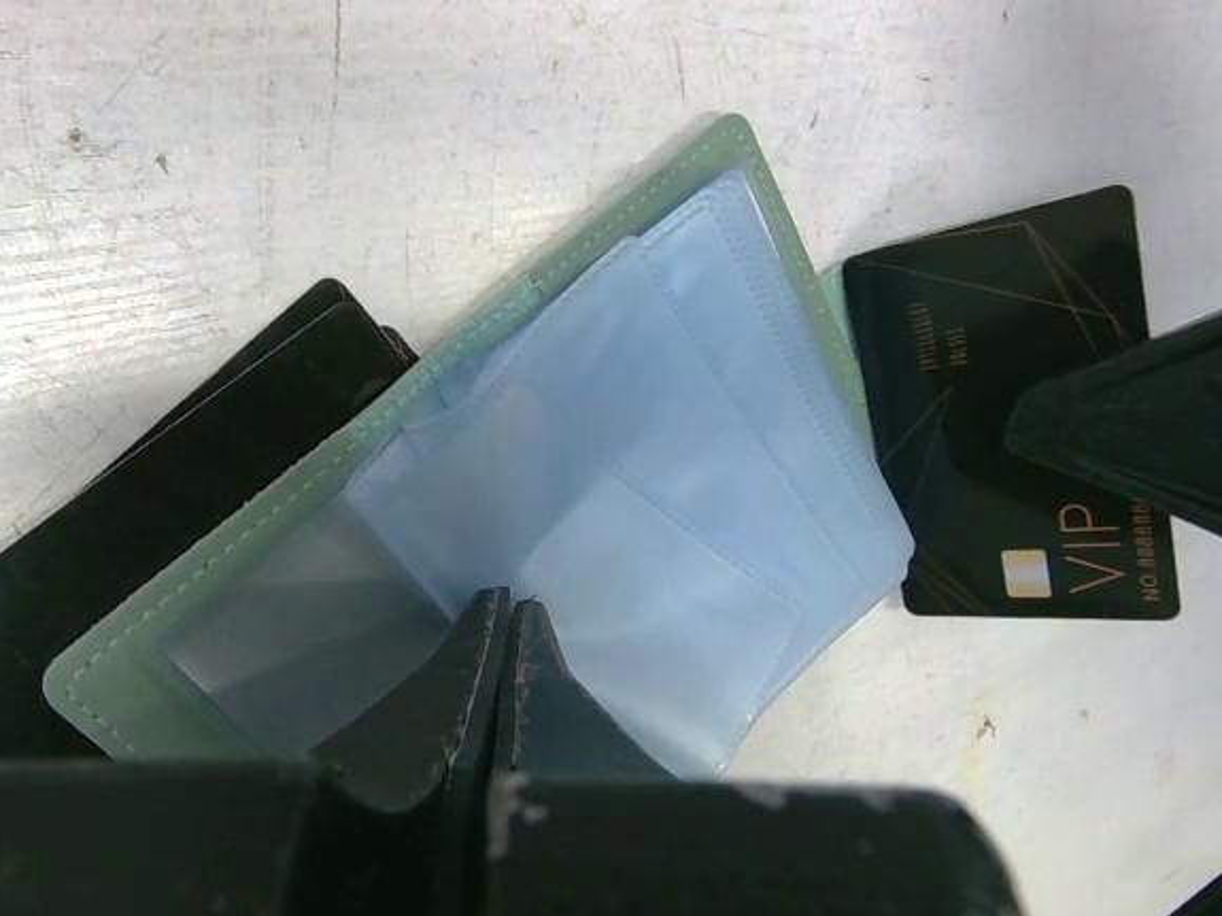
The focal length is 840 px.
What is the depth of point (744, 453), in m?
0.17
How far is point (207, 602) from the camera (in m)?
0.13
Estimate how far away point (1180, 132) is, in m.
0.24
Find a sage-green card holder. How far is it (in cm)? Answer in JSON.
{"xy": [213, 664], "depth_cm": 13.2}
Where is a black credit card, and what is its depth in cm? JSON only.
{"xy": [974, 313], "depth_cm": 17.0}
